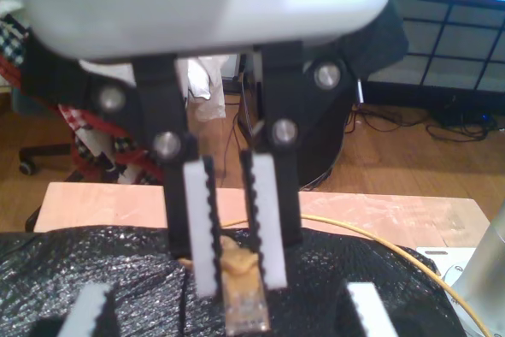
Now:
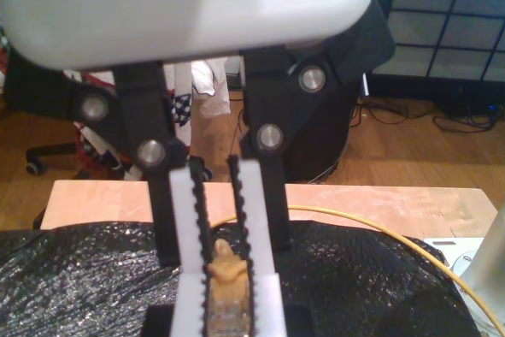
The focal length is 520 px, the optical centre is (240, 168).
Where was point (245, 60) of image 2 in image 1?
moved
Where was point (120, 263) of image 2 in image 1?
[113, 267]
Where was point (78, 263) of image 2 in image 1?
[72, 267]
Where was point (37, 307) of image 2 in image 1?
[30, 310]
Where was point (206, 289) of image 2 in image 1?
moved
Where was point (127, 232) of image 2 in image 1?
[122, 236]
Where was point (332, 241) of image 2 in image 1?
[326, 249]
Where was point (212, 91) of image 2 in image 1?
[207, 95]
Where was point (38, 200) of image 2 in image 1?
[31, 201]
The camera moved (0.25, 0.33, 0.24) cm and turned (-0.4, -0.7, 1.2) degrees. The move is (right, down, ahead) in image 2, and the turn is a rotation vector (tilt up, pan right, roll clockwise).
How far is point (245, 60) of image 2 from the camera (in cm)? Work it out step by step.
Match in image 1: it moved, so can't triangulate
Depth ≈ 12.2 cm
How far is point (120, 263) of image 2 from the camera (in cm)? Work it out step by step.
Match in image 1: (113, 267)
Lens distortion: small
With the camera's turn undone = (113, 267) rotated by (0.4, 0.7, -1.2) degrees = (122, 266)
Disparity in y = 266 − 263 = 3 px, too small to triangulate
Depth ≈ 49.1 cm
